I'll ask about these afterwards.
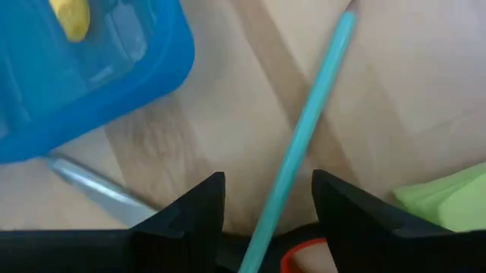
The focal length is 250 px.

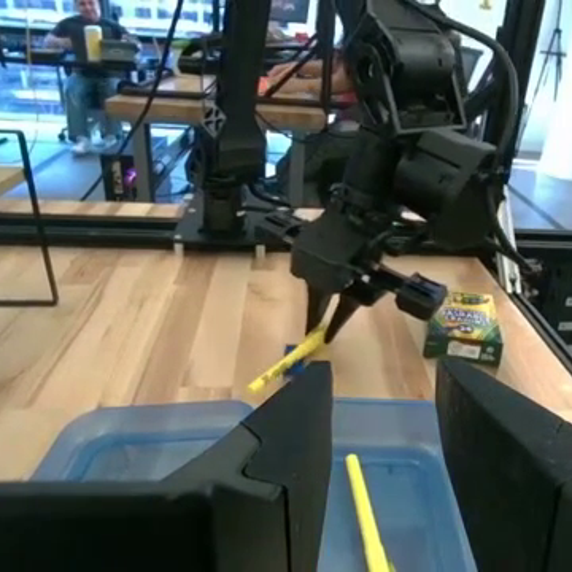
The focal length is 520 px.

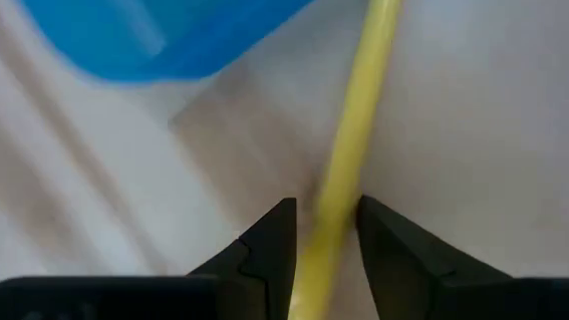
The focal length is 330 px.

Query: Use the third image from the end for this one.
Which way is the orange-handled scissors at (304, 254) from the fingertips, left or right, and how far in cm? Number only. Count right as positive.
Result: 1.8
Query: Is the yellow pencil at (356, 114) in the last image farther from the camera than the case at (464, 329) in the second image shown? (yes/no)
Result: No.
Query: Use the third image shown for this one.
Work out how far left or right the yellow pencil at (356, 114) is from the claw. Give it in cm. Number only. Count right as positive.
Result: 0.7
